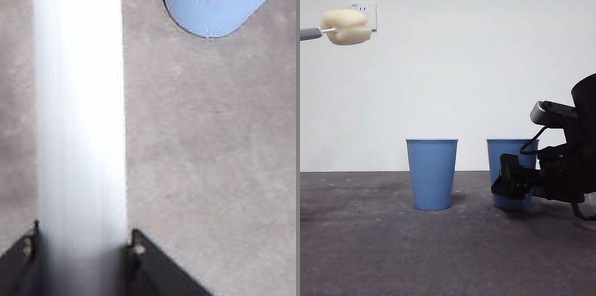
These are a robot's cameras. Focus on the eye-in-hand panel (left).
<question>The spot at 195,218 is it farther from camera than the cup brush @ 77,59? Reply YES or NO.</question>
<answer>YES</answer>
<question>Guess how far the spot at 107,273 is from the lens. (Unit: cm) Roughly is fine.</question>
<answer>Approx. 12 cm</answer>
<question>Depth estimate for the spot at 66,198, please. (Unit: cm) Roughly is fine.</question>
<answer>Approx. 12 cm</answer>
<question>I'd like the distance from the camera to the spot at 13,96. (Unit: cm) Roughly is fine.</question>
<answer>Approx. 36 cm</answer>
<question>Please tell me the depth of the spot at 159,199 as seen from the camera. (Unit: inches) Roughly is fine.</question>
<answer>Approx. 14 in</answer>
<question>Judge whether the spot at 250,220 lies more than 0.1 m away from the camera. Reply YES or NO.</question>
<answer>YES</answer>
